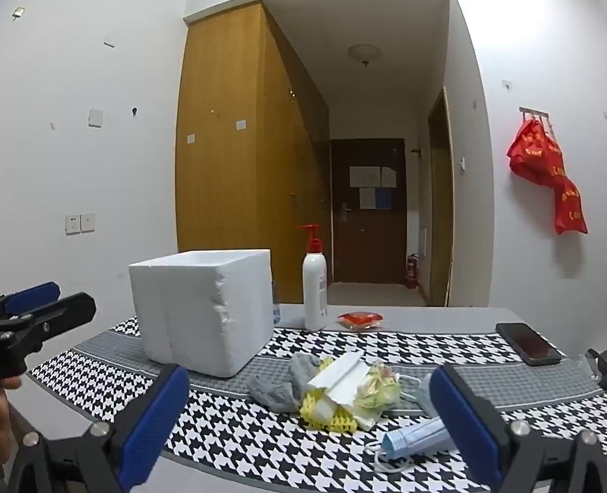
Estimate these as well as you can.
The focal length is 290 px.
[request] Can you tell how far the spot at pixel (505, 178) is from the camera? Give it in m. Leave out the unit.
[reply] 1.18
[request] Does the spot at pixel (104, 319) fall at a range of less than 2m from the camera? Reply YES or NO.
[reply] YES
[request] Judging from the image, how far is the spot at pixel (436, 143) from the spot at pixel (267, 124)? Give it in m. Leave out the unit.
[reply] 1.82
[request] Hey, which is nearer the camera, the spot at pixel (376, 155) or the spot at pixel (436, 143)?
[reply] spot at pixel (436, 143)
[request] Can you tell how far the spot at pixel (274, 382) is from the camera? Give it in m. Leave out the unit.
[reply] 0.36
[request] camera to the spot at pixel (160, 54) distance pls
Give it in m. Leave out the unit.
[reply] 1.43
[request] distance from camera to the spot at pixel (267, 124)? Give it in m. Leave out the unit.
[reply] 1.76
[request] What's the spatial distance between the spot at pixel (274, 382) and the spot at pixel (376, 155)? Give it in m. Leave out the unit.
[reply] 3.94
